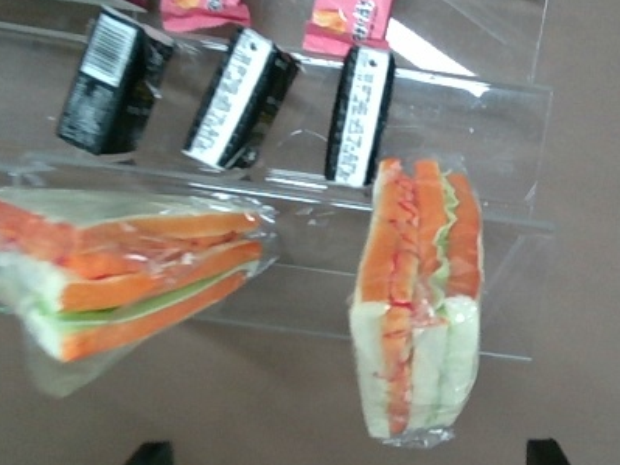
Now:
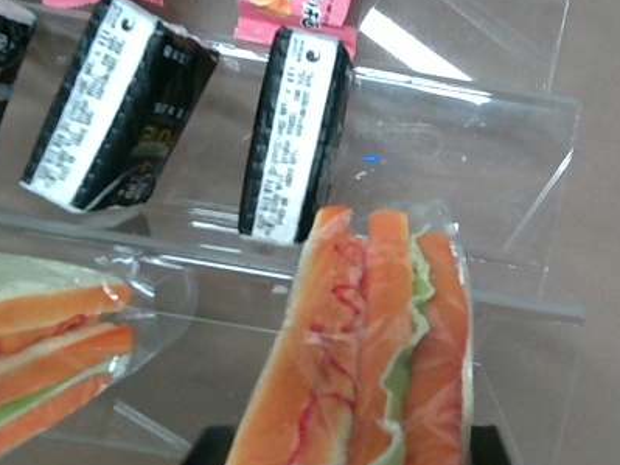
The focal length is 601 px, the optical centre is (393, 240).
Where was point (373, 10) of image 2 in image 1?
[401, 25]
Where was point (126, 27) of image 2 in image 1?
[253, 47]
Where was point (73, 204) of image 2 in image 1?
[218, 164]
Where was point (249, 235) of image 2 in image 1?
[333, 181]
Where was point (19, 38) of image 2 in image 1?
[166, 55]
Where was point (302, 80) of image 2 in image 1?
[367, 78]
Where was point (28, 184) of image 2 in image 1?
[188, 151]
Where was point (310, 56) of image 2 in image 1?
[371, 63]
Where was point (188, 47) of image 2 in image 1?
[287, 59]
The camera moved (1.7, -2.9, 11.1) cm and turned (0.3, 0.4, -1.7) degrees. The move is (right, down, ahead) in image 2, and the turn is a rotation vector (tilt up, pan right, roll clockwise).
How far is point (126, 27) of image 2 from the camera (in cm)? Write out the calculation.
In image 1: (253, 47)
Lens distortion: small
Corrected for the turn = (253, 47) rotated by (-0.3, -0.4, 1.7) degrees = (255, 46)
Parallax in x = 255 − 126 = 129 px
Pixels from centre = 255 − 393 = -138 px
Depth = (focal length × move right − pixels from centre × move ahead) / parallax = (601 × 1.7 − (-138) × 11.1) / 129 = (1021.7 − (-1531.8)) / 129 = 2553.5 / 129 = 19.8 cm
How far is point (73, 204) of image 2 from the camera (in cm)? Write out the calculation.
In image 1: (218, 164)
Lens distortion: small
Corrected for the turn = (218, 164) rotated by (-0.3, -0.4, 1.7) degrees = (216, 162)
Parallax in x = 216 − 73 = 143 px
Pixels from centre = 216 − 393 = -177 px
Depth = (focal length × move right − pixels from centre × move ahead) / parallax = (601 × 1.7 − (-177) × 11.1) / 143 = (1021.7 − (-1964.7)) / 143 = 2986.4 / 143 = 20.9 cm
